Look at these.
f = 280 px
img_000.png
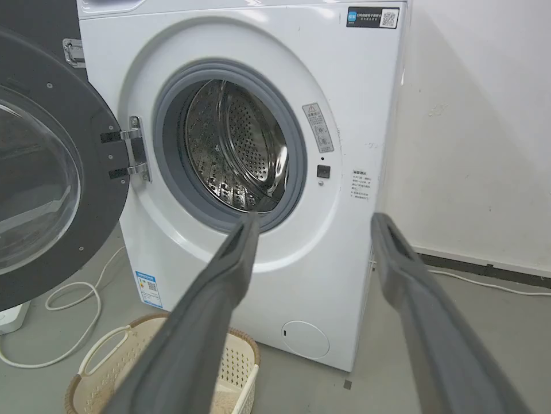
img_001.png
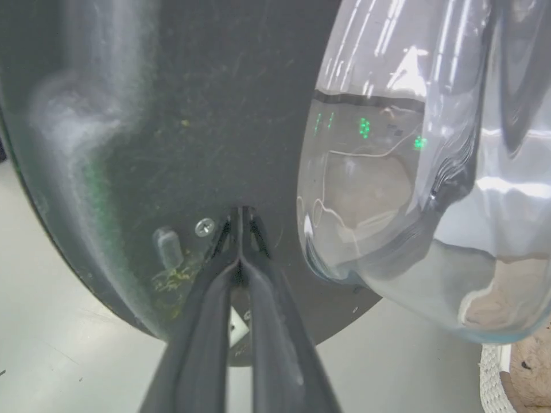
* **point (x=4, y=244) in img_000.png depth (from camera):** 46.4 cm.
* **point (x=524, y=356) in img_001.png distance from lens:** 41.0 cm.
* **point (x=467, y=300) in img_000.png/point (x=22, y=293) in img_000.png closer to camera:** Point (x=22, y=293) in img_000.png.
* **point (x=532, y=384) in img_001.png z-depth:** 38.7 cm.
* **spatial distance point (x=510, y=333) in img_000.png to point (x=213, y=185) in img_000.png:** 91.4 cm.
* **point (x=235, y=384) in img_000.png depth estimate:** 59.9 cm.
